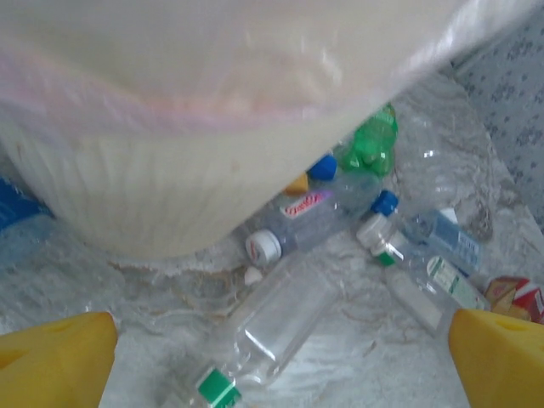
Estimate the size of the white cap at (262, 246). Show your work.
Real size ≈ 3.1 cm
Opposite edges: (255, 232), (270, 262)
Size in the image = √((270 − 255)² + (262 − 232)²) = 34 px
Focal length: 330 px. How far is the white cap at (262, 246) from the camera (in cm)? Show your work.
Depth = focal length × real size / size in the image = 330 × 3.1 / 34 = 30.1 cm
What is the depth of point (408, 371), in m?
0.36
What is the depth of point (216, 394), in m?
0.23
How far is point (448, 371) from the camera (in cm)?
38.1
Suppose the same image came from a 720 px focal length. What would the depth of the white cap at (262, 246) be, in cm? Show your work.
Depth = focal length × real size / size in the image = 720 × 3.1 / 34 = 65.6 cm
